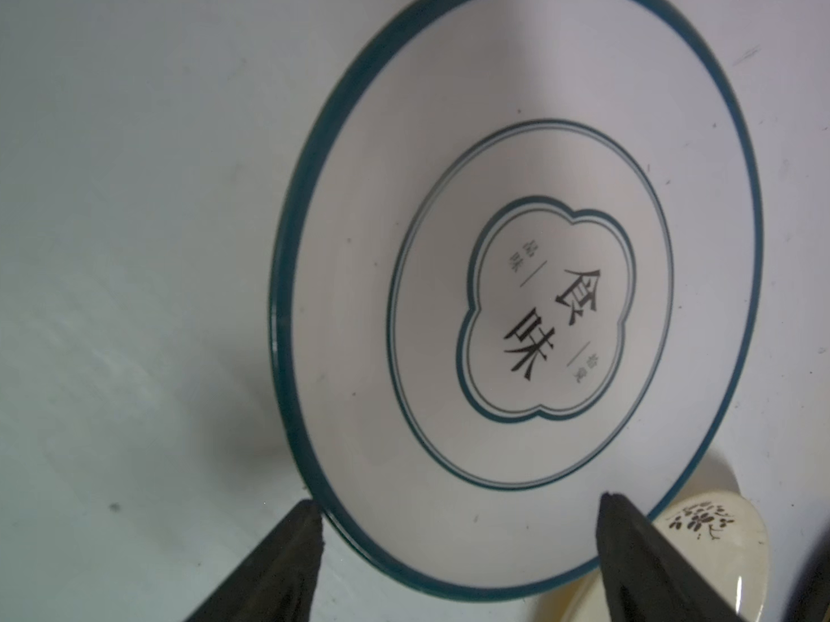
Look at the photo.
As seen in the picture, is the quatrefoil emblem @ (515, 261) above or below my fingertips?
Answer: above
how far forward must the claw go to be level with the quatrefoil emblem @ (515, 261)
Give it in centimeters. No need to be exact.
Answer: 6 centimeters
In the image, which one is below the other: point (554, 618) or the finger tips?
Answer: point (554, 618)
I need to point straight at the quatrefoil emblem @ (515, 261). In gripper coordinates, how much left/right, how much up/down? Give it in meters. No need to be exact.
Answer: right by 0.02 meters; up by 0.04 meters
